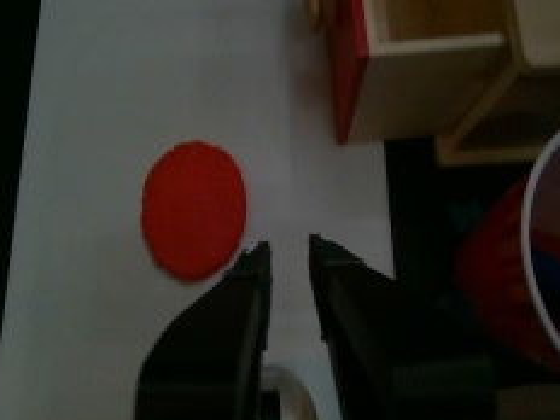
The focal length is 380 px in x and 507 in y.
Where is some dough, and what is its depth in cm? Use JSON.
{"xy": [196, 211], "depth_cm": 23.8}
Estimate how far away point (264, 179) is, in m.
0.25
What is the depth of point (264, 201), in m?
0.25
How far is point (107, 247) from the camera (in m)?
0.24
